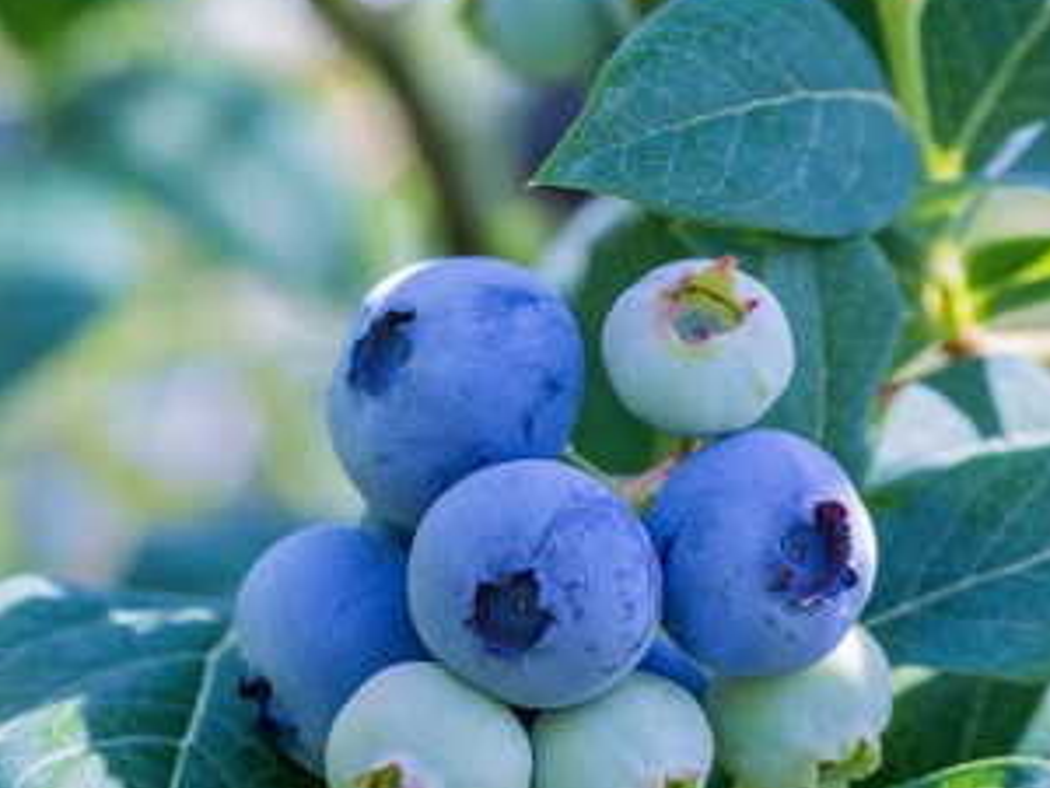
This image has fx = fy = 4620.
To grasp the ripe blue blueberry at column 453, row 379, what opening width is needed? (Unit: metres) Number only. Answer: 0.015
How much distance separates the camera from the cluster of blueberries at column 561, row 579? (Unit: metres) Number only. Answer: 0.240
